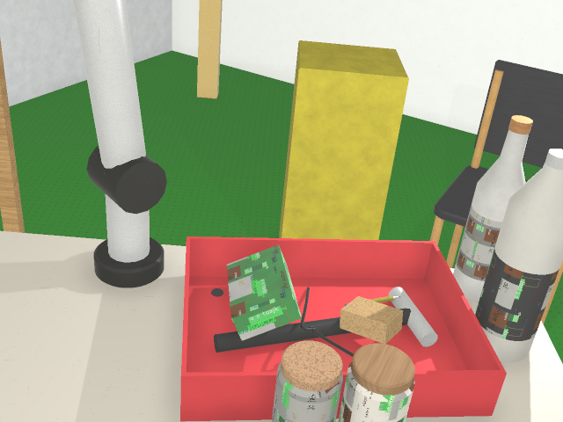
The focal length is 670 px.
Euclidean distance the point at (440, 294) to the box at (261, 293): 30 cm.
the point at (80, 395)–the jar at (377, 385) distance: 38 cm.
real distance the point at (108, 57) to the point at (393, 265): 55 cm.
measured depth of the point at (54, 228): 266 cm.
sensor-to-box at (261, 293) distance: 91 cm.
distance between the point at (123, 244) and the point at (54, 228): 178 cm.
